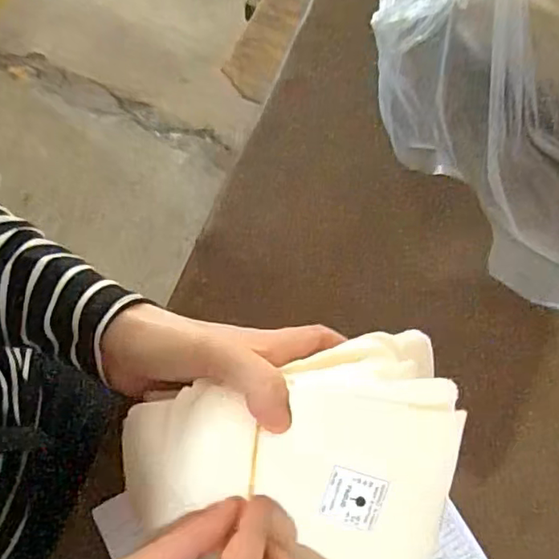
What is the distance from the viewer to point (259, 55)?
1.010 meters

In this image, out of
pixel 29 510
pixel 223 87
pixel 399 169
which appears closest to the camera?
pixel 29 510

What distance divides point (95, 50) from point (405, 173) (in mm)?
1111

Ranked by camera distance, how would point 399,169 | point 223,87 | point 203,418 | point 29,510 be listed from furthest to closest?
point 223,87 → point 399,169 → point 29,510 → point 203,418

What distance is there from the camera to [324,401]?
0.269 meters

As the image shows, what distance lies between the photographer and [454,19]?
0.443 meters

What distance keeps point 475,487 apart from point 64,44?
1.310 m

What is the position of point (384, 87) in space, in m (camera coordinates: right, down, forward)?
(0.070, -0.127, 0.396)

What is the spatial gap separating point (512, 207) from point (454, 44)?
0.451 ft

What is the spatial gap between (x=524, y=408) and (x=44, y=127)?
1219 millimetres

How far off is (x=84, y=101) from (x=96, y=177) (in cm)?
15.5

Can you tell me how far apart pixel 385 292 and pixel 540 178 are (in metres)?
0.138

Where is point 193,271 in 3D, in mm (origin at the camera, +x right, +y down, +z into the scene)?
(-65, -6, 439)

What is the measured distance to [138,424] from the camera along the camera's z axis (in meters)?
0.295

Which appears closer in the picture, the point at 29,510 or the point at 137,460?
the point at 137,460

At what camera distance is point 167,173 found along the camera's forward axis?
126.9cm

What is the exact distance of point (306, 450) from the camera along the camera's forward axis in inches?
10.70

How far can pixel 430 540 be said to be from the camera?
268mm

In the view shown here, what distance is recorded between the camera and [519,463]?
14.96 inches

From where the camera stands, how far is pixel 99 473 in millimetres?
372

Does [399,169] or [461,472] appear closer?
[461,472]

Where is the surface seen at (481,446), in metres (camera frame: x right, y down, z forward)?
(0.138, 0.115, 0.382)

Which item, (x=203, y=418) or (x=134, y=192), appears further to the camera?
(x=134, y=192)
